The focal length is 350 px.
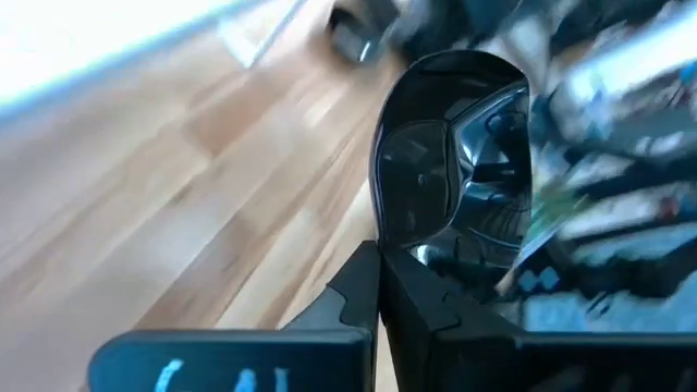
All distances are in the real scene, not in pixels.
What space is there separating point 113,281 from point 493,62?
0.833 feet

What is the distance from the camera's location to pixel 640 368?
36mm

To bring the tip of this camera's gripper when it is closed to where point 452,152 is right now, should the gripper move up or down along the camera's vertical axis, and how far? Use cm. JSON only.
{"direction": "up", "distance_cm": 3.7}

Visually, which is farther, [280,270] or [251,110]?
[251,110]

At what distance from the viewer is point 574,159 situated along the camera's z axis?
581mm

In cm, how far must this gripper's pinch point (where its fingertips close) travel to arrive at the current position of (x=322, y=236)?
24.9

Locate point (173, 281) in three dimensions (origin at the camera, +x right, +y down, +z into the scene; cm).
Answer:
(-12.8, 5.9, 25.2)

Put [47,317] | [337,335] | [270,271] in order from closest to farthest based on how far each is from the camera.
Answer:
[337,335], [47,317], [270,271]

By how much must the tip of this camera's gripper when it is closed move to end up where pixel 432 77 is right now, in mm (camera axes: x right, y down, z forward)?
(21, -65, 25)

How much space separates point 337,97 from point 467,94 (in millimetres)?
312

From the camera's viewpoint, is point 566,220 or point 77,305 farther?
point 566,220

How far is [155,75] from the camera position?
0.942ft

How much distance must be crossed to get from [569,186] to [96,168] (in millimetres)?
632

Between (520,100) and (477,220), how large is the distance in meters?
0.05

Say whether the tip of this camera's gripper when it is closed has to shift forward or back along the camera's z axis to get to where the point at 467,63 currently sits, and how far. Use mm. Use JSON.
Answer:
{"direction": "forward", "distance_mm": 27}

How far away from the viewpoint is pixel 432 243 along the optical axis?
5.25 inches

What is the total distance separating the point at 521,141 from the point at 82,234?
26.0 cm

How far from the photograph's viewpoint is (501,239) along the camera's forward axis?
14.6 cm

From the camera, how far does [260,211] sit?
316 mm

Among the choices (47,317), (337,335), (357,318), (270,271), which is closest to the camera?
(337,335)

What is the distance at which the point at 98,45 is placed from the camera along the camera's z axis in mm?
265

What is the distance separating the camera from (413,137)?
0.431 feet

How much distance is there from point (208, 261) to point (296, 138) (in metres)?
0.16

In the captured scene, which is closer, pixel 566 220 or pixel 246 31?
pixel 246 31

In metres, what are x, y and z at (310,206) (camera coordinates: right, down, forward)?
(-0.040, 0.007, 0.356)

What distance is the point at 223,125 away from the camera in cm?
31.7

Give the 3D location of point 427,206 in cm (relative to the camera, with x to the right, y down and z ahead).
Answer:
(2.9, 0.3, 13.3)
